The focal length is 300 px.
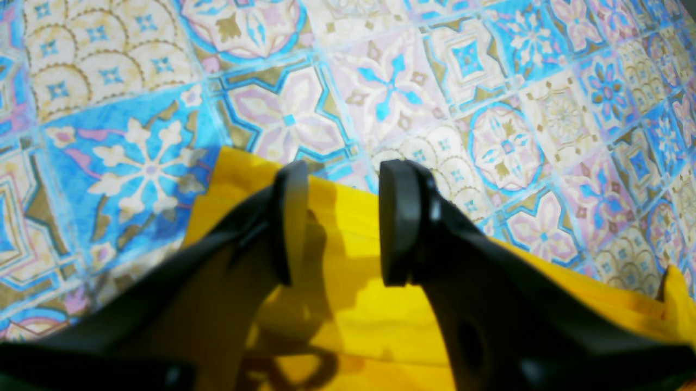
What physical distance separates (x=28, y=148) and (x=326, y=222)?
17.4cm

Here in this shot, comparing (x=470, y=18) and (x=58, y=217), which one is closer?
(x=58, y=217)

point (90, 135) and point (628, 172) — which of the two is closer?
point (90, 135)

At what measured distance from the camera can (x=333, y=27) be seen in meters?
0.237

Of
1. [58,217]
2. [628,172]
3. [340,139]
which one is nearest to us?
[58,217]

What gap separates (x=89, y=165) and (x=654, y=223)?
0.539 m

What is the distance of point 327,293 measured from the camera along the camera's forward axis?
0.605ft

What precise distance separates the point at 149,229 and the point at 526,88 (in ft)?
1.135

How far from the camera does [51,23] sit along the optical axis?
0.174m

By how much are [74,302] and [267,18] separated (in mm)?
219

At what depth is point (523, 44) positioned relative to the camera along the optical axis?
0.305 meters

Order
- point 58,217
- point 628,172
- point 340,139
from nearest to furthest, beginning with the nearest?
point 58,217 → point 340,139 → point 628,172

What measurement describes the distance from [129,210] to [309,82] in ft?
0.481

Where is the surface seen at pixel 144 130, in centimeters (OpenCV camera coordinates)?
(-13.0, -4.2, 18.2)

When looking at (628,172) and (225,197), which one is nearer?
(225,197)

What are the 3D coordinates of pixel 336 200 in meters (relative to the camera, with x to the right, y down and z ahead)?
(-0.012, 0.001, 0.202)

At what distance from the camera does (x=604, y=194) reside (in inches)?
12.45

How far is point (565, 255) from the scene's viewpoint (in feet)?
0.936

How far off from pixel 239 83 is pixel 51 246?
0.474ft

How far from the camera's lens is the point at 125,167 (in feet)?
0.577

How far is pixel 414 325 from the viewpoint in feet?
0.636

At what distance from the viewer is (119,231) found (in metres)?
0.170

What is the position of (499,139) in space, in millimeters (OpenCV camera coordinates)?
(137, -56, 278)
